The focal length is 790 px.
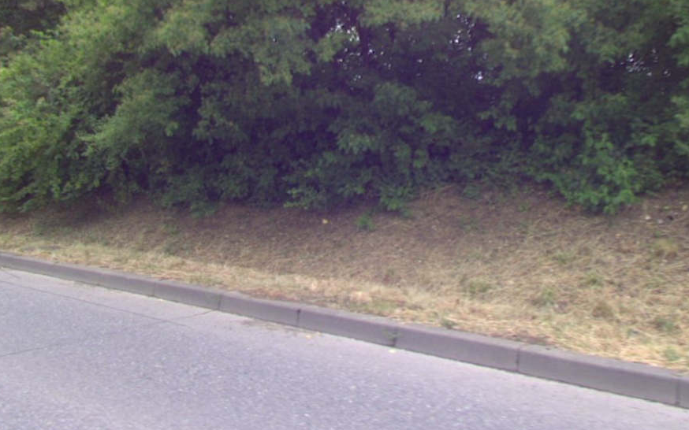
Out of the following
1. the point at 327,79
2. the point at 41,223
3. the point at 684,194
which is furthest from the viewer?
the point at 41,223

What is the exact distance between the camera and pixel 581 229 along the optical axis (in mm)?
7383

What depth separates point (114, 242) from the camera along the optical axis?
36.4ft

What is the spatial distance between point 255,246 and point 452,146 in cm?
265

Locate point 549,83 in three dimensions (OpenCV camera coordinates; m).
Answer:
(2.27, -1.42, 8.60)

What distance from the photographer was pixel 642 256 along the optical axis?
6814mm

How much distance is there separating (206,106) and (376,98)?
2273 millimetres

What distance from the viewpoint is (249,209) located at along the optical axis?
34.5ft

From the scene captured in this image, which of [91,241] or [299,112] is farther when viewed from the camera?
[91,241]

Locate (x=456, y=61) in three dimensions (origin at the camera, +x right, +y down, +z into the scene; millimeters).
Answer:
(1385, -1853, 9599)

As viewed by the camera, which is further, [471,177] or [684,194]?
[471,177]

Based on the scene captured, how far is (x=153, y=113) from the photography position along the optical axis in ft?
30.6

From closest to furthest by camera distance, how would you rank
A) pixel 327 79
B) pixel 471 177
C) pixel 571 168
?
1. pixel 571 168
2. pixel 471 177
3. pixel 327 79

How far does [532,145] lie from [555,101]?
1.84 feet

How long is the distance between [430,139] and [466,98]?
2.96ft

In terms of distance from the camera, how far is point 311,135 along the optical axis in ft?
33.8

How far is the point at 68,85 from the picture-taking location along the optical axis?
44.3 feet

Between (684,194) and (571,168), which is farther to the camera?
(571,168)

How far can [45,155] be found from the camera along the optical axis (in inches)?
456

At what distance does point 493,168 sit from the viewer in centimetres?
871

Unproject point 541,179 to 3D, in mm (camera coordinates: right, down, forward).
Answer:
(2048, -362, 8160)

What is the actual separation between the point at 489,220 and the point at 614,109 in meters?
1.64

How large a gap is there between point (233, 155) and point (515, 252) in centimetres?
464
